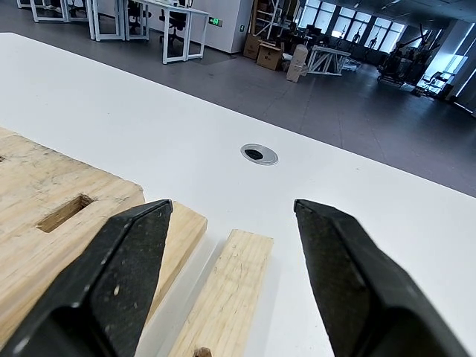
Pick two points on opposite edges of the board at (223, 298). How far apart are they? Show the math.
Actual size ≈ 3.5 cm
Endpoints: (202, 288), (253, 313)
Apparent size = √((253 − 202)² + (313 − 288)²) = 57 px
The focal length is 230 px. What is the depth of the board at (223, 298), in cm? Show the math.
Depth = focal length × actual size / apparent size = 230 × 3.5 / 57 = 14.1 cm
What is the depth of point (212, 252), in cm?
19.1
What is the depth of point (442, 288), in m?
0.218
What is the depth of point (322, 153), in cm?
38.6
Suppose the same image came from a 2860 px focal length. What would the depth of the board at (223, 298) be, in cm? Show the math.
Depth = focal length × actual size / apparent size = 2860 × 3.5 / 57 = 175.6 cm
